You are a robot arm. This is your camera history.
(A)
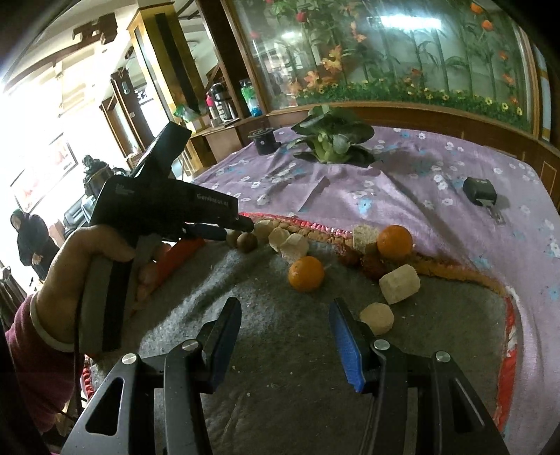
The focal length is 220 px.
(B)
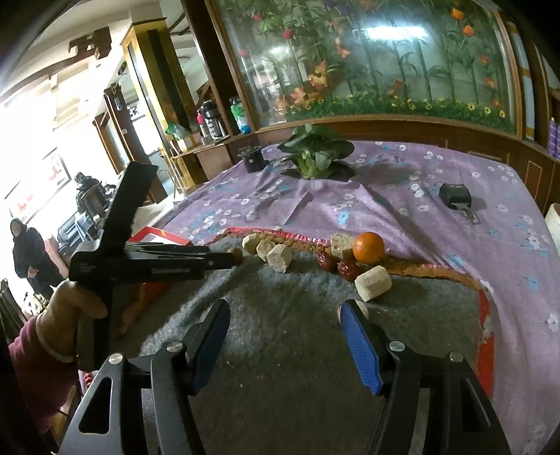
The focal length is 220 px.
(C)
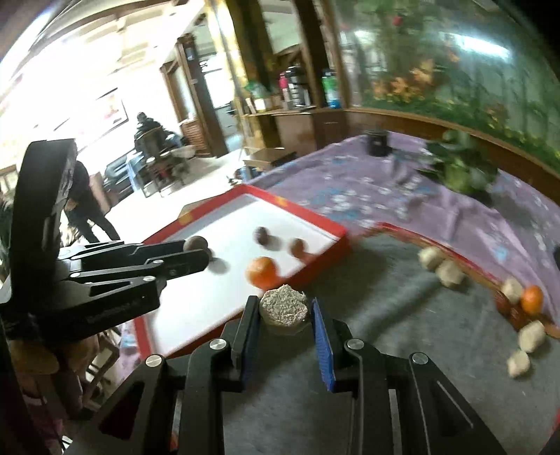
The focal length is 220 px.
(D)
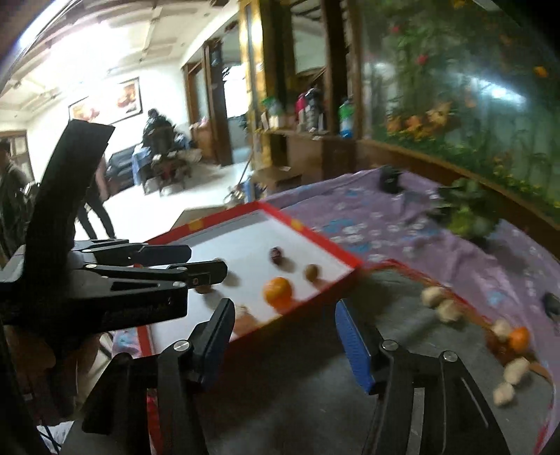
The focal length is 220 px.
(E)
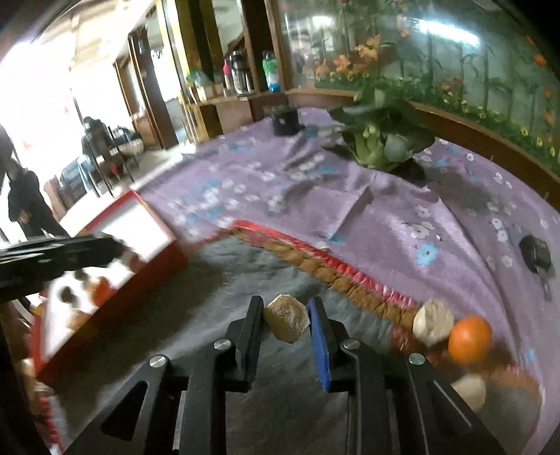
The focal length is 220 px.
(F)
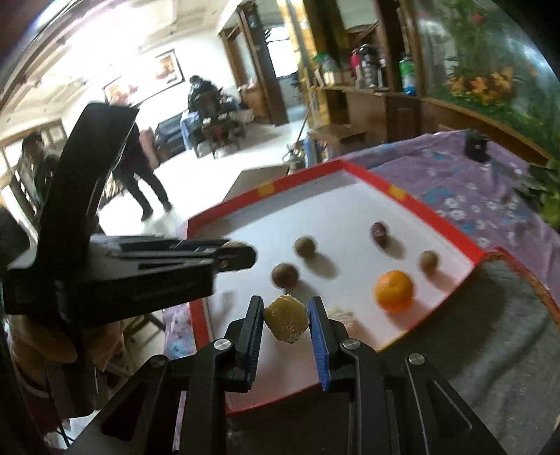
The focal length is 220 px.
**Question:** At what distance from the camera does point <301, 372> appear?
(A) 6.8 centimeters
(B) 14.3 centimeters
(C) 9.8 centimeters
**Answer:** (B) 14.3 centimeters

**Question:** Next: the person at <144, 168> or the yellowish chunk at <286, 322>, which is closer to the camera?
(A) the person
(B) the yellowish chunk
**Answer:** (B) the yellowish chunk

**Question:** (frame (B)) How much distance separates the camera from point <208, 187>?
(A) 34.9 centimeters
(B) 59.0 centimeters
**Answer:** (B) 59.0 centimeters

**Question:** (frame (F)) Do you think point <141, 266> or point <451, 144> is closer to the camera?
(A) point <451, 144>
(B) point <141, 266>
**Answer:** (B) point <141, 266>

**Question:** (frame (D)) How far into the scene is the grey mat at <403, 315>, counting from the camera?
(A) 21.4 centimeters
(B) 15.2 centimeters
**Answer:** (A) 21.4 centimeters

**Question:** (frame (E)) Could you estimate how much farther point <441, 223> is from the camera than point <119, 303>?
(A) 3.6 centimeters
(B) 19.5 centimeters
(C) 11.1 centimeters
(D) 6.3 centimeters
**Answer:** (A) 3.6 centimeters

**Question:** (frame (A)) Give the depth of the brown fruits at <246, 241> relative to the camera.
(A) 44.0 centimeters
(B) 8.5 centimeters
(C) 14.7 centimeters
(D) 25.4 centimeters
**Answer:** (D) 25.4 centimeters

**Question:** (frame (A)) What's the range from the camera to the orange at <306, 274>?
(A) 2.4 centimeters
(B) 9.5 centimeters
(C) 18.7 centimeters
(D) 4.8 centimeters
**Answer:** (C) 18.7 centimeters

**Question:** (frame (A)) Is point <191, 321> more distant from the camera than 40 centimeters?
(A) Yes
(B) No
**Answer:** (B) No

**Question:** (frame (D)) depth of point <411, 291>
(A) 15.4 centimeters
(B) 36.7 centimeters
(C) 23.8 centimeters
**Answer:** (C) 23.8 centimeters

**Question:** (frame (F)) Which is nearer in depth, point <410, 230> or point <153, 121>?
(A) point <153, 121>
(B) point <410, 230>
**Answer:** (B) point <410, 230>

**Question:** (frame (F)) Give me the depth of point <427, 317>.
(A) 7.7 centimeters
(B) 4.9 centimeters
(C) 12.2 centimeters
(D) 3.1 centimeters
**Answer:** (C) 12.2 centimeters

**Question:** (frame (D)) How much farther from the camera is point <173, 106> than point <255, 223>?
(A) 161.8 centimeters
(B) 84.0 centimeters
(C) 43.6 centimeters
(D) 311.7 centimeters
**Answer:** (D) 311.7 centimeters

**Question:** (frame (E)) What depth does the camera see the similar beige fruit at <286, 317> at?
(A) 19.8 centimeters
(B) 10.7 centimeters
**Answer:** (B) 10.7 centimeters

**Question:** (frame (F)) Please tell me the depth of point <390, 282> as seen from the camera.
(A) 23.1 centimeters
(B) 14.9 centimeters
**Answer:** (B) 14.9 centimeters

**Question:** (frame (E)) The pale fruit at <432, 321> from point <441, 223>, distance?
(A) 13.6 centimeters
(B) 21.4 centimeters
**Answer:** (A) 13.6 centimeters

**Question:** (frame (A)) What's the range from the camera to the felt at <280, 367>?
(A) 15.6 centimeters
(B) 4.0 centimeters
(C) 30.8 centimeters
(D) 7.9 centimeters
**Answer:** (A) 15.6 centimeters

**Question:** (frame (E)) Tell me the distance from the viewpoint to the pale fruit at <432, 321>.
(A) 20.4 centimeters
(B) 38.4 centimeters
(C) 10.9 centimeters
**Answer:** (C) 10.9 centimeters

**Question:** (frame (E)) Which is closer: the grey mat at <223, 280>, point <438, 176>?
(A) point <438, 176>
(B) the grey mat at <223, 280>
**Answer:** (B) the grey mat at <223, 280>

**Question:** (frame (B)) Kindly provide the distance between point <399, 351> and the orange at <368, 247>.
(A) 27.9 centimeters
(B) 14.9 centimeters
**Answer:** (B) 14.9 centimeters

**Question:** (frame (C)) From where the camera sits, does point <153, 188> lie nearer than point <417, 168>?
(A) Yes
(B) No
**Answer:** (B) No

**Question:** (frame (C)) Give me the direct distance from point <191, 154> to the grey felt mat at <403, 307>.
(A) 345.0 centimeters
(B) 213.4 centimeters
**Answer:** (A) 345.0 centimeters

